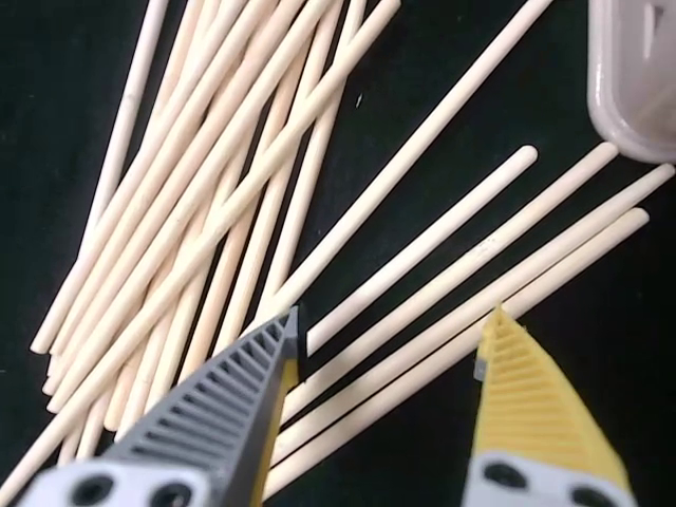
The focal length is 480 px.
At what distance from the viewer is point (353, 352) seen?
14.1cm

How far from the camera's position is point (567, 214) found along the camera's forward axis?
0.456 ft

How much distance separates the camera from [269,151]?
14.9 centimetres

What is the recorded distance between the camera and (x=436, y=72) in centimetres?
15.2

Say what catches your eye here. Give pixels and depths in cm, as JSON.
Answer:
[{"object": "basket", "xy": [638, 75], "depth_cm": 12.6}]

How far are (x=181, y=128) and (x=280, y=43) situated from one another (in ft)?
0.14

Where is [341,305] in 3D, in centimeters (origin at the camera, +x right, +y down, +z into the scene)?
(0.5, 1.7, 14.2)

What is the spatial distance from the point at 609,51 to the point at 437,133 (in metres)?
0.05

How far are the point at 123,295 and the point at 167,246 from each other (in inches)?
0.79

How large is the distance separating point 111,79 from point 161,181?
4.5cm

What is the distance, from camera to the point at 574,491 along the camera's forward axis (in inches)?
2.79

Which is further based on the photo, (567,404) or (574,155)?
(574,155)

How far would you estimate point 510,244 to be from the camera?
140 mm

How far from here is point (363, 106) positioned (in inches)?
6.04

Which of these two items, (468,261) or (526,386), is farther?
(468,261)

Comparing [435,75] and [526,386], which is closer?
[526,386]

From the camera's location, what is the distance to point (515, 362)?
0.348 feet

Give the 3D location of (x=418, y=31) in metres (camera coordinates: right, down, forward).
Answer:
(0.030, -0.070, 0.155)
